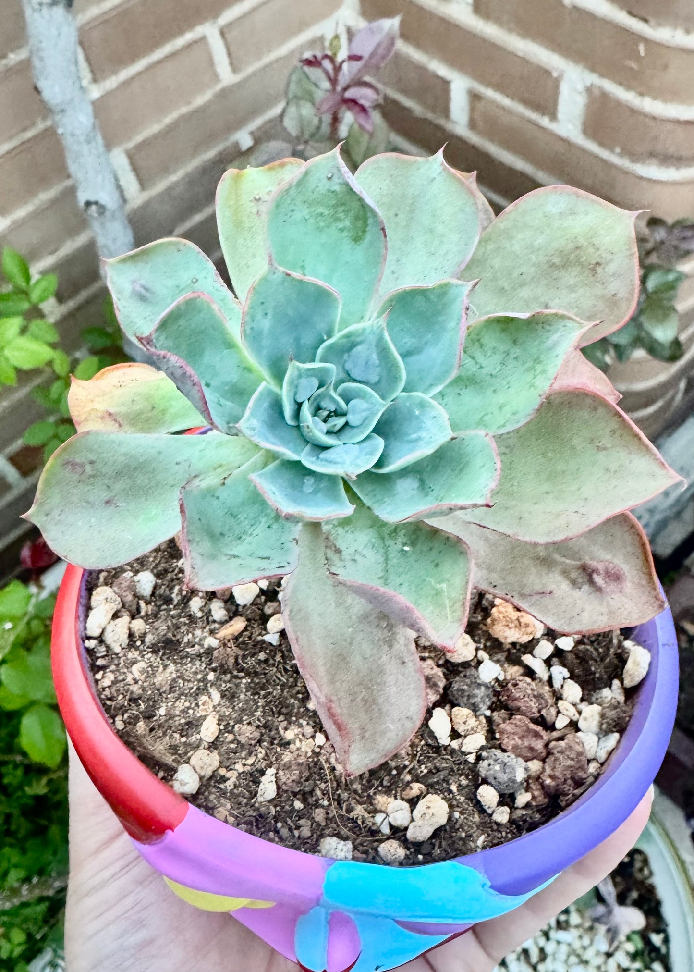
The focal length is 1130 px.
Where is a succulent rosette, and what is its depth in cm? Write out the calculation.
Pixel: (372, 421)
Opposite edges: (76, 421), (625, 421)
Size in the image = 625 - 76 = 549 px
Real size ≈ 12.8 cm
Distance from the camera = focal length * real size / size in the image = 1130 * 12.8 / 549 = 26.3 cm
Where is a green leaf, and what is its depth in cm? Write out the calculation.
Pixel: (352, 662)
Opposite edges: (301, 528), (391, 755)
Size in the image = sqrt((391 - 301)^2 + (755 - 528)^2) = 244 px
Real size ≈ 5.8 cm
Distance from the camera = focal length * real size / size in the image = 1130 * 5.8 / 244 = 26.9 cm
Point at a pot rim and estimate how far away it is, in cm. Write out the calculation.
Pixel: (499, 861)
Opposite edges: (71, 735), (649, 783)
Size in the image = sqrt((649 - 71)^2 + (783 - 735)^2) = 580 px
Real size ≈ 14.9 cm
Distance from the camera = focal length * real size / size in the image = 1130 * 14.9 / 580 = 29.0 cm
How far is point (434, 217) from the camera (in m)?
0.27
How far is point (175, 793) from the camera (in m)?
0.28
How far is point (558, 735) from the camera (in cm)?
30.4
